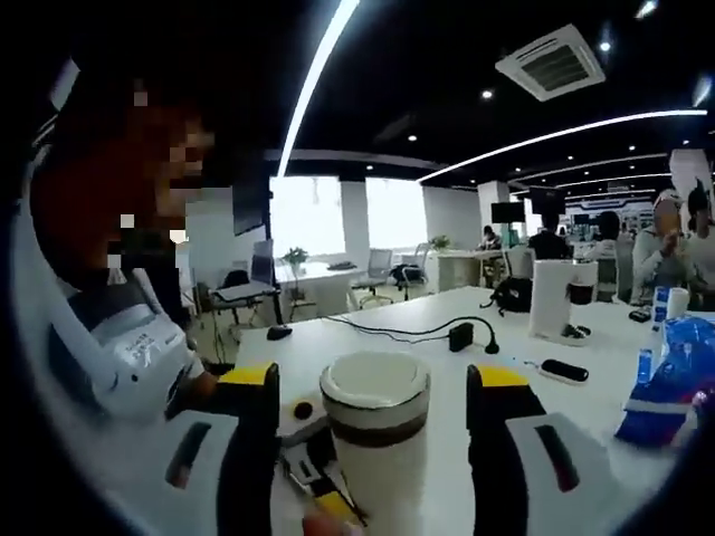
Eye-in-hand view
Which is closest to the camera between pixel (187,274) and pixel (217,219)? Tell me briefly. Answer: From the camera's viewpoint, the closer of pixel (187,274) and pixel (217,219) is pixel (187,274).
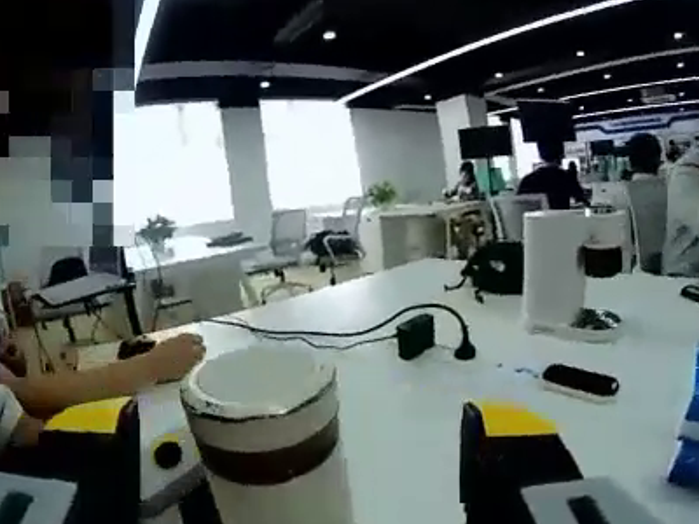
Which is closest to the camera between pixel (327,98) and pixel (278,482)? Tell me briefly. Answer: From the camera's viewpoint, the closer of pixel (327,98) and pixel (278,482) is pixel (278,482).
